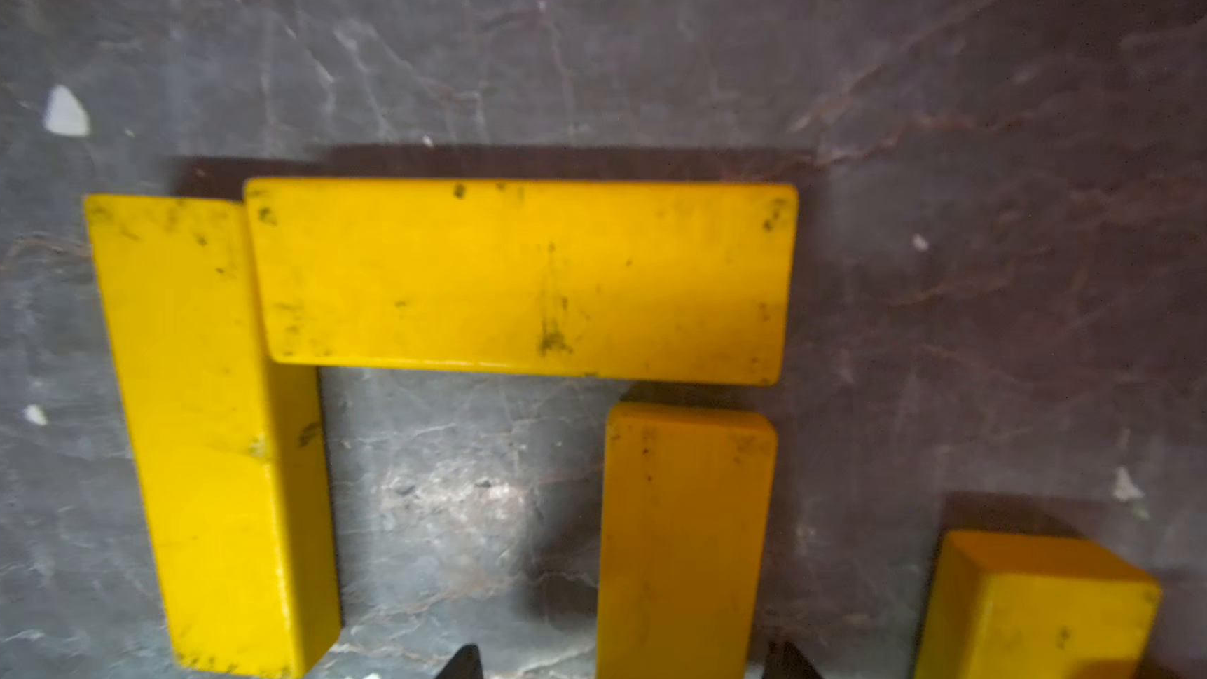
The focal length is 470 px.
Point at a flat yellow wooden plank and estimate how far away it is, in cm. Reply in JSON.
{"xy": [677, 551], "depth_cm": 8.9}
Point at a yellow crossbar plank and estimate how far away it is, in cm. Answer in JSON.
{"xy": [523, 279], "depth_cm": 8.0}
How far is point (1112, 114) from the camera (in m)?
0.08
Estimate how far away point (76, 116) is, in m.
0.10
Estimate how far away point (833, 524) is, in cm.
10.0
